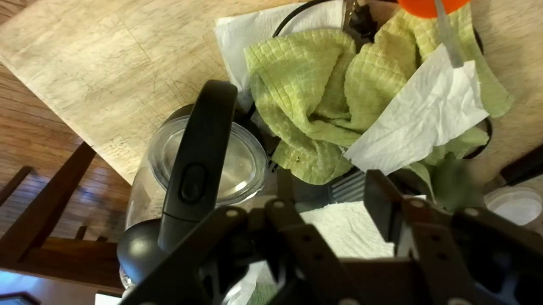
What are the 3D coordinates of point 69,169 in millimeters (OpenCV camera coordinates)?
(-853, 61, 1299)

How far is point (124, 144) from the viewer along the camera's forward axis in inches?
18.03

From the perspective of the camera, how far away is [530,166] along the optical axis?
450 millimetres

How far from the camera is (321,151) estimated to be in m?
0.390

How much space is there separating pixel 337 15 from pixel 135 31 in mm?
231

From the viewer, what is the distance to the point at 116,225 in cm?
203.1

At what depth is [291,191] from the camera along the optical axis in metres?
0.143

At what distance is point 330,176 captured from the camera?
39.2 centimetres

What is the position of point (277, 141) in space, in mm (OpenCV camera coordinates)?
(5, -18, 418)

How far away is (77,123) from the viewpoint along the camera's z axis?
0.438m

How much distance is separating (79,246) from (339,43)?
1.622m

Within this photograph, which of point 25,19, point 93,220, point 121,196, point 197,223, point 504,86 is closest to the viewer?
point 197,223

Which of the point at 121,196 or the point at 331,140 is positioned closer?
the point at 331,140

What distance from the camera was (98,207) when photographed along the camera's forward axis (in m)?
1.931

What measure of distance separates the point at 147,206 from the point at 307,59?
220mm

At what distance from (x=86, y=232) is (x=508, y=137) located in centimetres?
233.1

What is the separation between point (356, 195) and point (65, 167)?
1339 millimetres

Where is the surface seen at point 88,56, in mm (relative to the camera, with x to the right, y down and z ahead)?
(-226, -120, 378)

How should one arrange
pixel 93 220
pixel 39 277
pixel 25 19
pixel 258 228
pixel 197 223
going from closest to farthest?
pixel 258 228
pixel 197 223
pixel 25 19
pixel 39 277
pixel 93 220

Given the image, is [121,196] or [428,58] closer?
[428,58]

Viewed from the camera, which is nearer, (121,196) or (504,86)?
(504,86)

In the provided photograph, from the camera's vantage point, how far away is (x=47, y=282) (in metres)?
0.960

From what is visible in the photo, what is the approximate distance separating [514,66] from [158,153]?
445 mm
